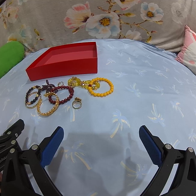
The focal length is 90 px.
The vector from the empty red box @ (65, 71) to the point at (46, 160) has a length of 9.4 inches.
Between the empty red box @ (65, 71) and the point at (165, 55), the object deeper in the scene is the point at (165, 55).
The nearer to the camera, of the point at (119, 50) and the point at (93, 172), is the point at (93, 172).
